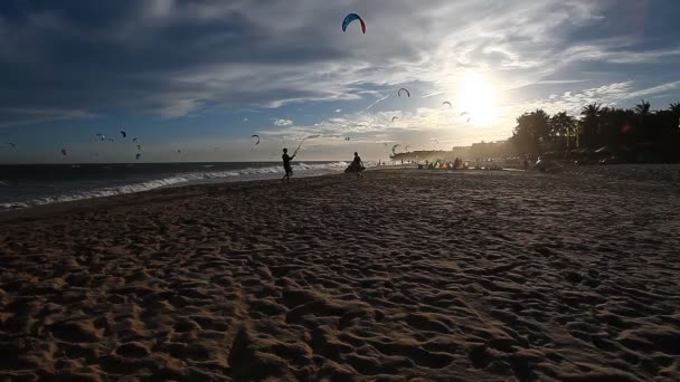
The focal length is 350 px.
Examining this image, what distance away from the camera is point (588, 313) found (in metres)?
4.42

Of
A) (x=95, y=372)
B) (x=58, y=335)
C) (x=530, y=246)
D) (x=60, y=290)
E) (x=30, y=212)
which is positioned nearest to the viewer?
(x=95, y=372)

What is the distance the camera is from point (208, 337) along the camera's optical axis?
3.91m

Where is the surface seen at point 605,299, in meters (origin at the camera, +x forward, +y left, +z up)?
(4.80, -3.69, -1.52)

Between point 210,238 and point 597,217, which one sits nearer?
point 210,238

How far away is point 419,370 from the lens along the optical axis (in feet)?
10.9

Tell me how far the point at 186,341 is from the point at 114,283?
8.78 feet

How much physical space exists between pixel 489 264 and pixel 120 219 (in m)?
11.6

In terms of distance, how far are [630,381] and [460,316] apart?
1677 millimetres

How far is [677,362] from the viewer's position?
3.41 m

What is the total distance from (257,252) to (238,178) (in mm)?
39516

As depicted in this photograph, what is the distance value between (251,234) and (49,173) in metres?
83.5

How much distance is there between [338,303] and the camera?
4.82 meters

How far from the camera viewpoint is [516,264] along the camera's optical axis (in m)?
6.36

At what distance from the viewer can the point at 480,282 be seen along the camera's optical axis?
5500mm

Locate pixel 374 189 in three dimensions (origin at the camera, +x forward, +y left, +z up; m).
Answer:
(19.88, -1.96, 0.10)

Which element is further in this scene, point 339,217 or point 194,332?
point 339,217

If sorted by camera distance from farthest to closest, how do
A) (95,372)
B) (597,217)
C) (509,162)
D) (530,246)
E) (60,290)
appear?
(509,162)
(597,217)
(530,246)
(60,290)
(95,372)

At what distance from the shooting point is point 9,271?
20.7 ft

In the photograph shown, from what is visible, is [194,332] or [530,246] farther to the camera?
[530,246]

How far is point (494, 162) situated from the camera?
224ft

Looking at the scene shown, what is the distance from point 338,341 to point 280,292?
1637 mm

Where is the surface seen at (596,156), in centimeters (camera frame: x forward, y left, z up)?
(5153, -3829, 509)
